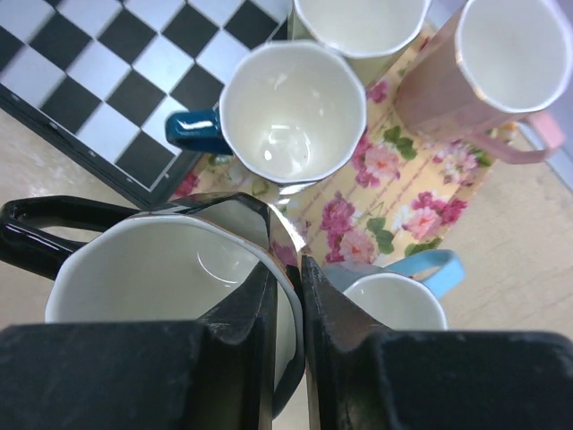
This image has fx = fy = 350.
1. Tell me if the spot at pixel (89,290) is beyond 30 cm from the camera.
no
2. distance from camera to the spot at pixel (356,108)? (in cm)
Close to 20.5 cm.
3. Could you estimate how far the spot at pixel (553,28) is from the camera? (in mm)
The spot at pixel (553,28) sits about 223 mm away.
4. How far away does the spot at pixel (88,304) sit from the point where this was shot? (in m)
Roughly 0.118 m from the viewpoint.
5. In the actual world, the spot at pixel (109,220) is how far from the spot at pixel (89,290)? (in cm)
I get 4.6 cm.
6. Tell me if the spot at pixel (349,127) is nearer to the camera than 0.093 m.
no
